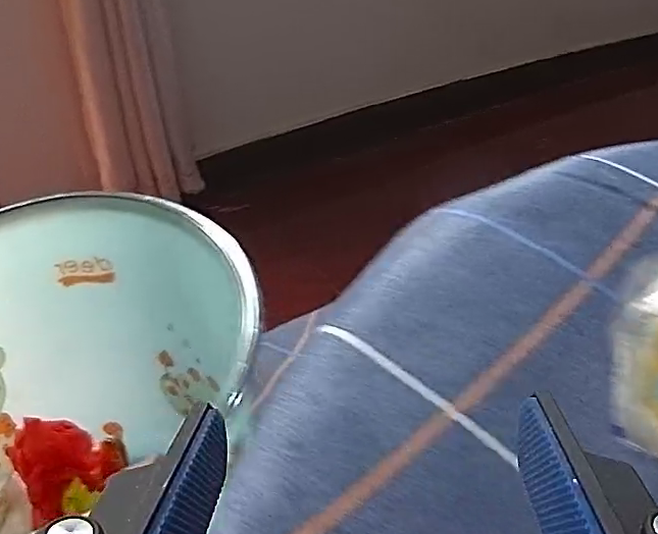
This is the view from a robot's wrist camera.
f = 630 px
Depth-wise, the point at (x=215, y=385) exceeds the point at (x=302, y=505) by 21 cm.
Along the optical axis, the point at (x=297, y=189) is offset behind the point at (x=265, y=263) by 20 cm.
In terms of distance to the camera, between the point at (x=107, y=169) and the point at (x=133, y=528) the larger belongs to the point at (x=107, y=169).
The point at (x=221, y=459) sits 11 cm from the camera.
